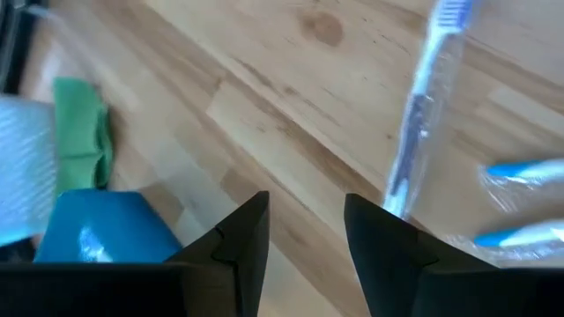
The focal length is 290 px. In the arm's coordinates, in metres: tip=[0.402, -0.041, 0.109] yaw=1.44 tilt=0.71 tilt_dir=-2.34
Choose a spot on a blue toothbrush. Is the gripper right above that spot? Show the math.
Blue toothbrush: at (449, 20)
Going straight down, the gripper lands at: (379, 196)
Error right in the image ≈ 0.044 m
Error up in the image ≈ 0.097 m
Image right, in the arm's axes = (cos(yaw), sin(yaw)) = (cos(1.44), sin(1.44)) = (0.130, 0.991)
Image up, in the arm's axes = (-sin(yaw), cos(yaw)) = (-0.991, 0.130)
Move = error right · image right + error up · image up = 0.044 · (0.130, 0.991) + 0.097 · (-0.991, 0.130) = (-0.090, 0.056) m
Target = tip + move = (0.402, -0.041) + (-0.090, 0.056) = (0.312, 0.015) m
Distance to move = √((-0.090)² + 0.056²) = 0.106 m
Lined up (within 0.02 m)? 0.106 ≥ 0.02, so no
